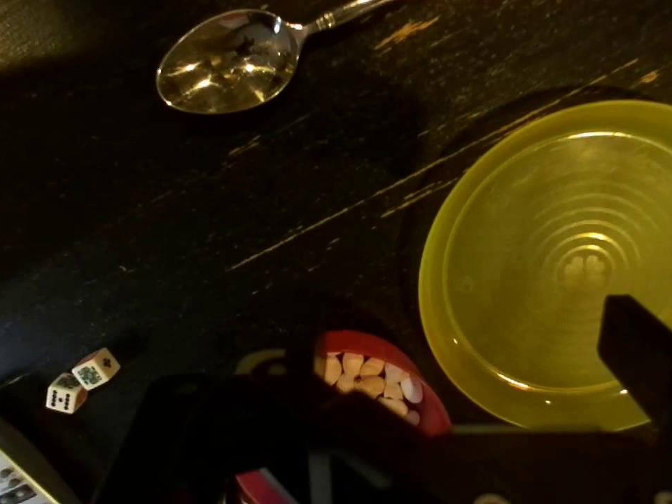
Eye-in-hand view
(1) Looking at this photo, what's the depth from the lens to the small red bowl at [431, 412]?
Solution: 0.281 metres
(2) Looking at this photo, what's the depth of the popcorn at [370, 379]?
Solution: 0.289 metres
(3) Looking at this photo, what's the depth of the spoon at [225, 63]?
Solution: 0.246 metres
